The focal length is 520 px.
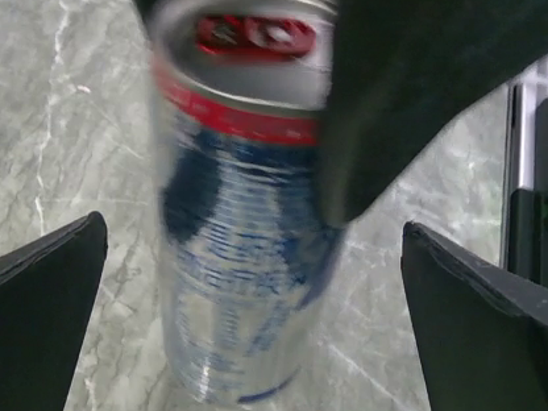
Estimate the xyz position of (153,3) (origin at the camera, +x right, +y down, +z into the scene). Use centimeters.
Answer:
(-2.6, -4.3, 10.7)

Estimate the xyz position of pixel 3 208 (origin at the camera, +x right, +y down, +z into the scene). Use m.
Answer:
(-0.150, 0.002, 0.284)

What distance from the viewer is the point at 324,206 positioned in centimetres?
10.0

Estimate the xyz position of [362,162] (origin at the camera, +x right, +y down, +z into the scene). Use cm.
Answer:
(1.4, -0.7, 8.1)

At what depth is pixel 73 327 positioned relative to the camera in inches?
5.06

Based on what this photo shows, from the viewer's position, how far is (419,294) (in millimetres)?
130

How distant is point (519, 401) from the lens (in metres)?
0.08

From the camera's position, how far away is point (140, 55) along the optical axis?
35.0 centimetres

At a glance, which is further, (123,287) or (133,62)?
(133,62)

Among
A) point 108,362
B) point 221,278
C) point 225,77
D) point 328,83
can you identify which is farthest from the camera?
point 108,362

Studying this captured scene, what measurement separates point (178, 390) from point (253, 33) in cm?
19.7

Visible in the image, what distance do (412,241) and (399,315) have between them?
158 mm

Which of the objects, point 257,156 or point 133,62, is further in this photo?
point 133,62

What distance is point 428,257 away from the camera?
4.82 inches

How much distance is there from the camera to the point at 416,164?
33.2 centimetres

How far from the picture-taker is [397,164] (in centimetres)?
9.4

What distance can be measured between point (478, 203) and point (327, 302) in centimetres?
12.0

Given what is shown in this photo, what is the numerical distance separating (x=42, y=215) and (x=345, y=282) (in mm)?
172

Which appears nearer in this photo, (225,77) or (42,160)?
(225,77)

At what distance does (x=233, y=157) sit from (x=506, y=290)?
0.06 m

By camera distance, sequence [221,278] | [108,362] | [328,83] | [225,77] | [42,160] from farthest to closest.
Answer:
[42,160] → [108,362] → [221,278] → [225,77] → [328,83]

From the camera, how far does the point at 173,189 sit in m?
0.11

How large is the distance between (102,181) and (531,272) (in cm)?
25.4
